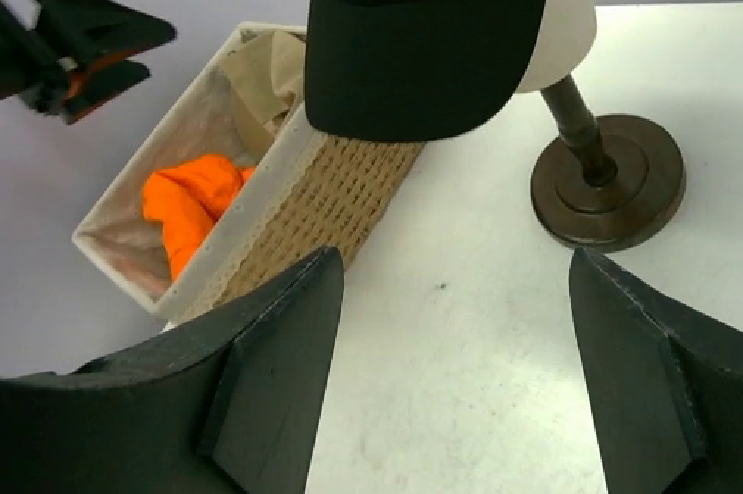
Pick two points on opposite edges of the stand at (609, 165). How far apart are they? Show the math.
True size ≈ 15.0 cm
Opposite edges: (538, 157), (684, 174)
Apparent size = √((684 − 538)² + (174 − 157)²) = 147 px
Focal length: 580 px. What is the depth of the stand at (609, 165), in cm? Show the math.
Depth = focal length × true size / apparent size = 580 × 15.0 / 147 = 59.2 cm
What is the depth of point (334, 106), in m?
0.336
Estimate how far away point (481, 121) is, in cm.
30.9
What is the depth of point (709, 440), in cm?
6.6
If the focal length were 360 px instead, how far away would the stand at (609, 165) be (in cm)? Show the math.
Depth = focal length × true size / apparent size = 360 × 15.0 / 147 = 36.7 cm
